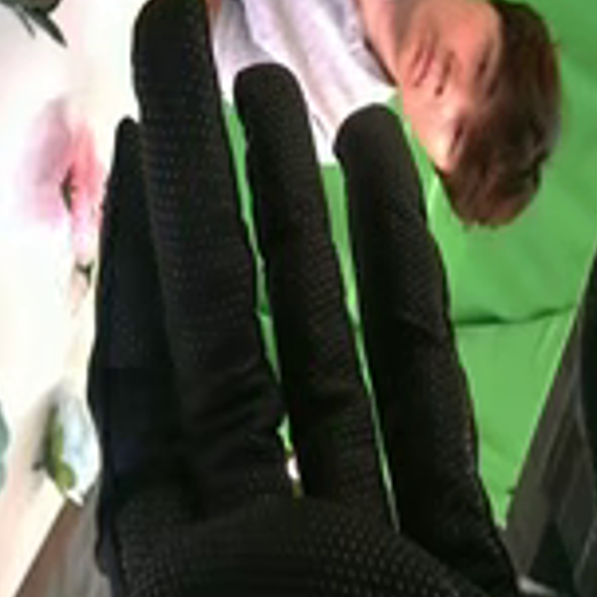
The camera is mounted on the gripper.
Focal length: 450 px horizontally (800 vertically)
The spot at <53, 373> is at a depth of 0.322 meters.
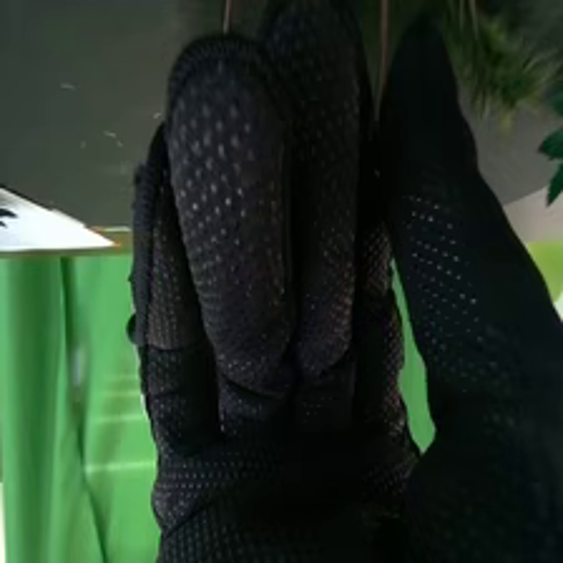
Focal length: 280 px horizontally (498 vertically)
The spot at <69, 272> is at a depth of 1.182 meters.
